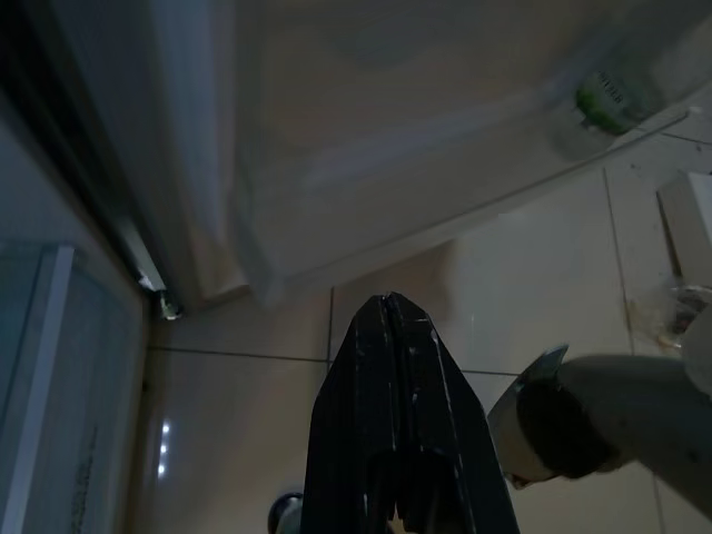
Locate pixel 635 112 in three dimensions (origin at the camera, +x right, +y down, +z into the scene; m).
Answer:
(0.253, -0.138, 0.408)

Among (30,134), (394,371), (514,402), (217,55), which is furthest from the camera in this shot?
(514,402)

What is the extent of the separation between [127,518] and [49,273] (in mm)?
440

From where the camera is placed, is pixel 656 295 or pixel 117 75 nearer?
pixel 117 75

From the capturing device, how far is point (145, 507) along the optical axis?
0.600m

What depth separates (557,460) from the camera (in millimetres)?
329

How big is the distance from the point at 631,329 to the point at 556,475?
66.5cm

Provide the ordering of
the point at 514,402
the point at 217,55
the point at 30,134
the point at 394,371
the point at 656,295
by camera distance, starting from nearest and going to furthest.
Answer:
the point at 394,371 → the point at 217,55 → the point at 30,134 → the point at 514,402 → the point at 656,295

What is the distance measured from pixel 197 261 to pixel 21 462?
0.794 ft

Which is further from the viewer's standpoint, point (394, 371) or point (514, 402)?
point (514, 402)

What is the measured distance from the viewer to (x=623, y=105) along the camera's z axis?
0.406 m

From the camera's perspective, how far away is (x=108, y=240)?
1.282 feet

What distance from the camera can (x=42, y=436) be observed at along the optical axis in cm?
29.8

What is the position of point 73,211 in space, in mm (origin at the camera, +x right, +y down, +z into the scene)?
(-200, -36, 311)

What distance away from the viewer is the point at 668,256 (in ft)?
3.177

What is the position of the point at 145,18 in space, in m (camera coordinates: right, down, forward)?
(-0.076, -0.087, 0.157)

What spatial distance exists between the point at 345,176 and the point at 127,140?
0.565ft

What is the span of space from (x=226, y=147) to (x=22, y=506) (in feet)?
0.839

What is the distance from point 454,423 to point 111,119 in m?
0.220

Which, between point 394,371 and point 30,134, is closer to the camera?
point 394,371

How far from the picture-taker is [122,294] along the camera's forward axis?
1.655 ft

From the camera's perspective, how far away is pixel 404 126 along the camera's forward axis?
37.2 cm

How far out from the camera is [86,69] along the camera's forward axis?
0.614 feet
